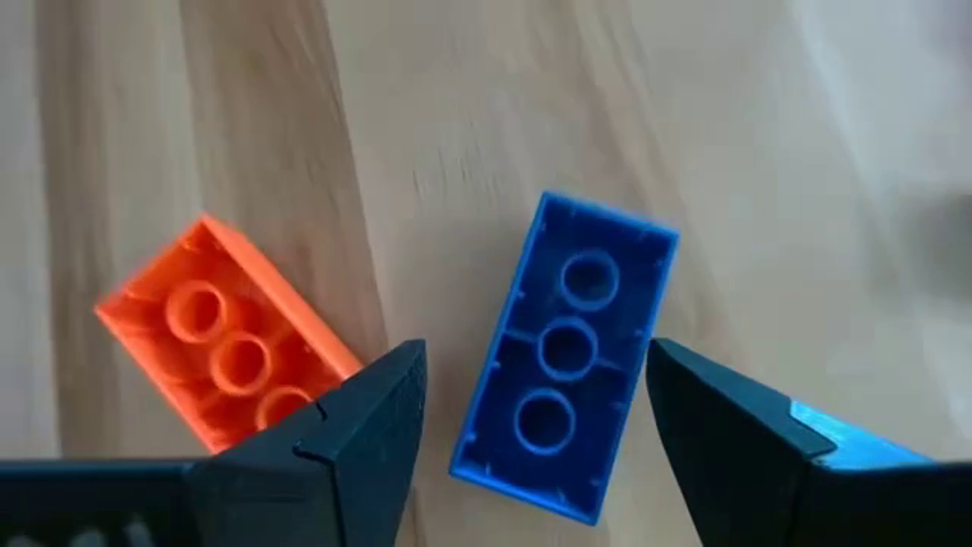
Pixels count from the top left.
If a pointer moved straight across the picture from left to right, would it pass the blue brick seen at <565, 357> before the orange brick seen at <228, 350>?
no
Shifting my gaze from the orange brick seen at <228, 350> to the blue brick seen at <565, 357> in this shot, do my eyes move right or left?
right
